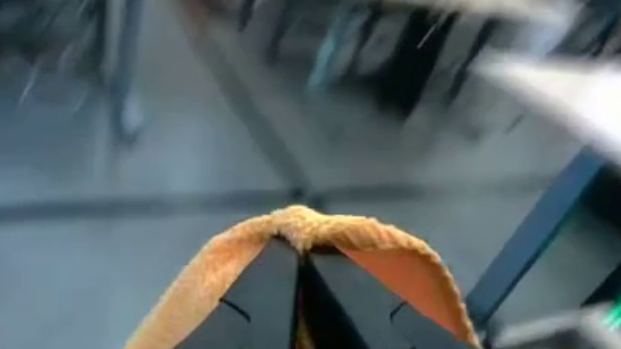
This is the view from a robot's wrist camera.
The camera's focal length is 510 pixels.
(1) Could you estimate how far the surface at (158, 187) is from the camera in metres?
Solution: 2.22 m.
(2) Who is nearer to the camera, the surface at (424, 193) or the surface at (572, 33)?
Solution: The surface at (424, 193).
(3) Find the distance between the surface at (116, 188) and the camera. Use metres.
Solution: 2.11 m.
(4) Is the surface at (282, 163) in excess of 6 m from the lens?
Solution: No.
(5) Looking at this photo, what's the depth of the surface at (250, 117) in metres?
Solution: 3.01 m.
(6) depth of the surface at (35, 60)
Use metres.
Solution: 2.71 m.
